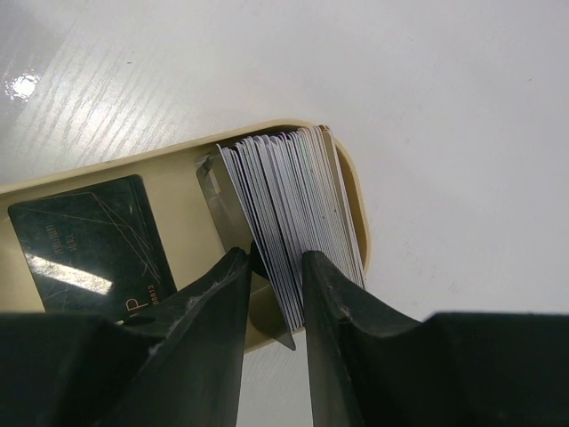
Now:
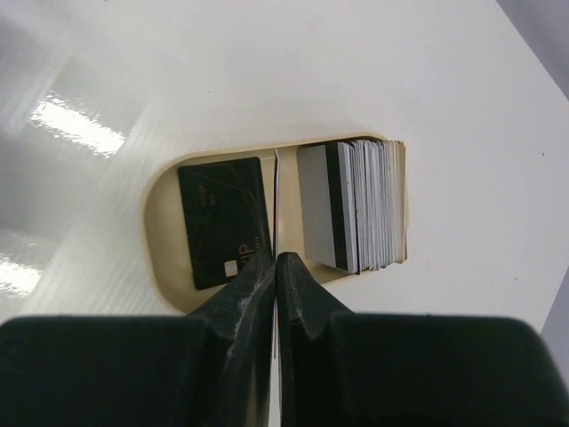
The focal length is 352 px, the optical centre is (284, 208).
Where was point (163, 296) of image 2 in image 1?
hidden
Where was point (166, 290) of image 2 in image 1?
hidden
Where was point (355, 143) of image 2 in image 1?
moved
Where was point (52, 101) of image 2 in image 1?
out of view
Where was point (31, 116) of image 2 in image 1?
out of view
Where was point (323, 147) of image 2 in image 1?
moved
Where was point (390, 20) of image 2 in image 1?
out of view
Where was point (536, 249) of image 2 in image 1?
out of view
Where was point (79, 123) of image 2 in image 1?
out of view
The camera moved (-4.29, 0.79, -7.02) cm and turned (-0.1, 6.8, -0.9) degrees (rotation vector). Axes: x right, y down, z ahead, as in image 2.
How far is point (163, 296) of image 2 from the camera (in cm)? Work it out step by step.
Match in image 1: hidden, so can't triangulate
Depth ≈ 24.5 cm
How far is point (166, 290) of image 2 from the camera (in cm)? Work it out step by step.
Match in image 1: hidden, so can't triangulate
Depth ≈ 24.6 cm
